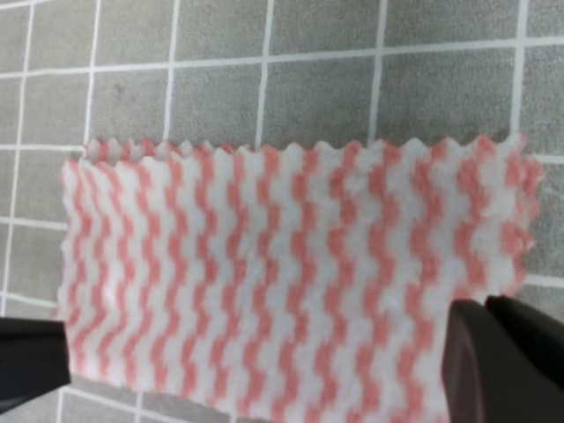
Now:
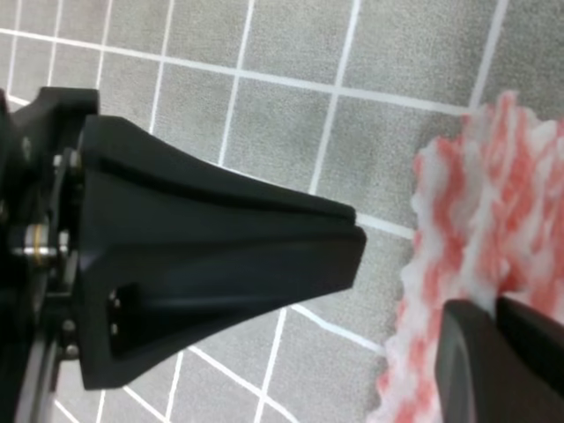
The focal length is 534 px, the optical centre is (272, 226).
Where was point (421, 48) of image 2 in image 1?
[57, 115]
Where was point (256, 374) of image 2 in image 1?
out of view
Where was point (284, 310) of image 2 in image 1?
[3, 300]
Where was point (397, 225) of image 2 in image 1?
[59, 222]
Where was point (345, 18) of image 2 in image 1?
[17, 102]
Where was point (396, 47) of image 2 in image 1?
[45, 116]
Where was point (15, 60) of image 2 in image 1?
out of view
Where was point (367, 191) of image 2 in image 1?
[41, 205]
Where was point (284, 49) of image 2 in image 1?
out of view
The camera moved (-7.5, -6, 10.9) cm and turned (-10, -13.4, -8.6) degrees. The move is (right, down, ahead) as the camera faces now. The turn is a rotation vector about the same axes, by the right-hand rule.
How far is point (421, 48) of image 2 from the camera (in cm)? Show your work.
In image 1: (57, 115)
Lens distortion: small
Corrected for the turn = (57, 115) rotated by (10, 13.4, 8.6) degrees = (209, 1)
Shift in x = 209 - 421 = -212 px
Pixels from centre = 209 - 272 = -63 px
Depth = (focal length * move right - pixels from centre * move ahead) / shift = (534 * (-7.5) - (-63) * 10.9) / (-212) = (-4005 - (-686.7)) / (-212) = -3318.3 / (-212) = 15.7 cm
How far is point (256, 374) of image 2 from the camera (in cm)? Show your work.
In image 1: out of view, so can't triangulate
Depth ≈ 20.6 cm
